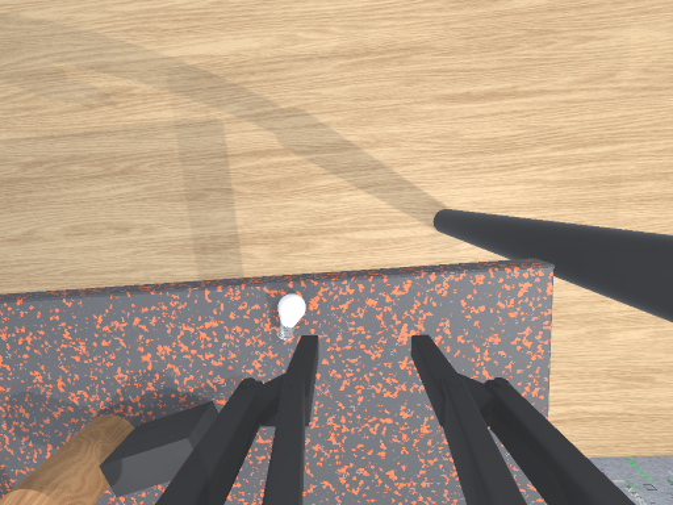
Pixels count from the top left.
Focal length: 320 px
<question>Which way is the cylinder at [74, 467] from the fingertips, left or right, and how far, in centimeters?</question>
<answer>21.0 to the left</answer>
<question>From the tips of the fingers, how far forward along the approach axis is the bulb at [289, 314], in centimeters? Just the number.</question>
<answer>9.3</answer>
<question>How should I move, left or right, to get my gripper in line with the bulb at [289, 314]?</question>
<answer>left</answer>
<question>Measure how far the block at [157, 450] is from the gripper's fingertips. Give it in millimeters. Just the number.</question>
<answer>208</answer>
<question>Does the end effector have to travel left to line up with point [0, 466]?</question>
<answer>Yes.</answer>
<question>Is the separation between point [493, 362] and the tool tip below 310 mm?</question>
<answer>Yes.</answer>
